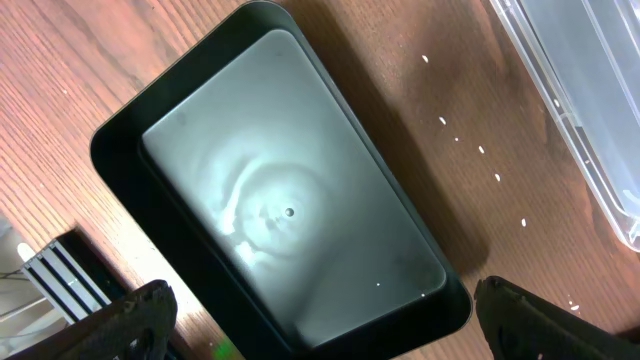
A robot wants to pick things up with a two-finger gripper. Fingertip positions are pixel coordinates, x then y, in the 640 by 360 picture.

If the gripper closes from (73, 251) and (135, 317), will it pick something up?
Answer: No

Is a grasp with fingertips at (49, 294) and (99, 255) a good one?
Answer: Yes

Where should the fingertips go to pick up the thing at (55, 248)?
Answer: [[42, 237], [101, 308]]

